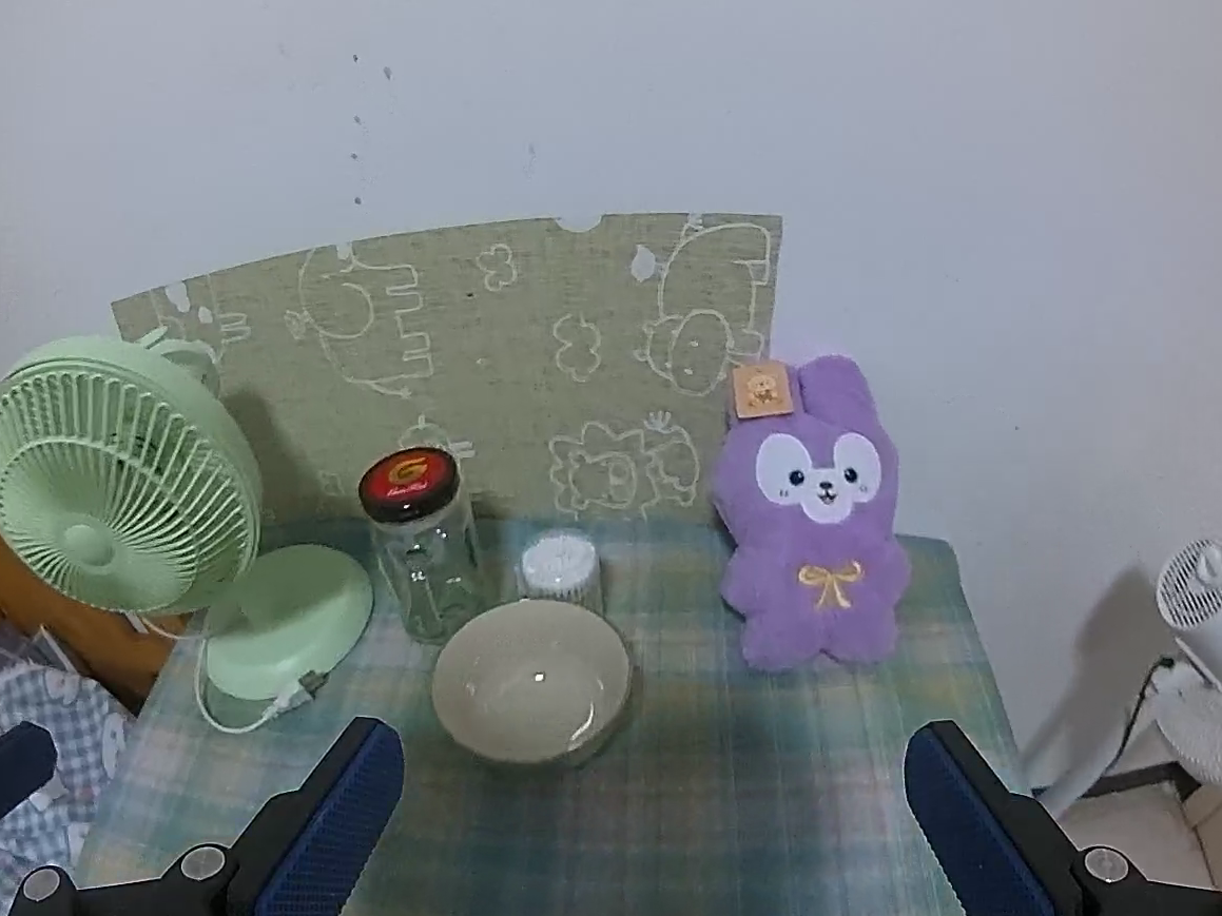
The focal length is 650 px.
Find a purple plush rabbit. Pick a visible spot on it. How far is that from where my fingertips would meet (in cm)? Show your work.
Where the fingertips would meet: pixel (658, 723), depth ≈ 12.9 cm
Purple plush rabbit: pixel (806, 486), depth ≈ 42.7 cm
Forward = object depth − fingertip depth = 42.7 − 12.9 = 29.8 cm
Right of the fingertips ≈ 10.1 cm
Down from the fingertips ≈ -7.5 cm
Straight-line distance = √(forward² + right² + down²) = √(29.8² + 10.1² + (-7.5)²) = 32.3 cm
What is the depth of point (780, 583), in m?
0.43
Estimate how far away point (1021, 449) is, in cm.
51.1
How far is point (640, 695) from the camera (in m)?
0.45
